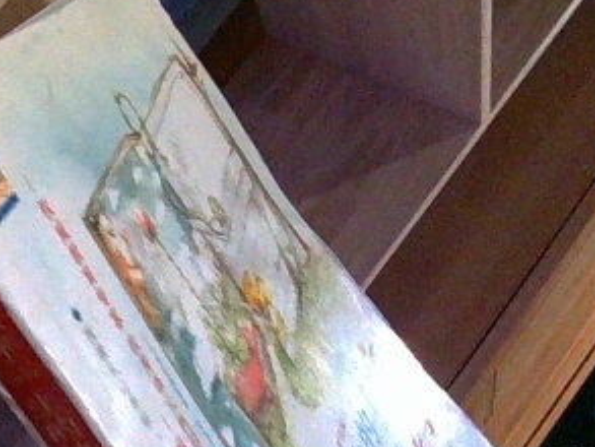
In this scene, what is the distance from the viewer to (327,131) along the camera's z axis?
938 millimetres

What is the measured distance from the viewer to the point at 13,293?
11.7 centimetres

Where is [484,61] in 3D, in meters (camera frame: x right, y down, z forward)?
(0.167, -0.146, 0.798)

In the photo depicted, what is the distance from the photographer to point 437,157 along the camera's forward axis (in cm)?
88.2

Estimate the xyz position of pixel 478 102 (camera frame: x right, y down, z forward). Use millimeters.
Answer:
(174, -117, 856)

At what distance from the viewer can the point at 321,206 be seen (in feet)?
2.915

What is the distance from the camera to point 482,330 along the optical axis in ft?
3.034

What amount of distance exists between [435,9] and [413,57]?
9.7cm

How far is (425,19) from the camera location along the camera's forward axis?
2.616 feet

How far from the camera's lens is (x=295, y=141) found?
3.096 feet

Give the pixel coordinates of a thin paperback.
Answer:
[204, 358]

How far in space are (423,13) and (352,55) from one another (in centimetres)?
16.8

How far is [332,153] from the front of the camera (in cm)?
92.1
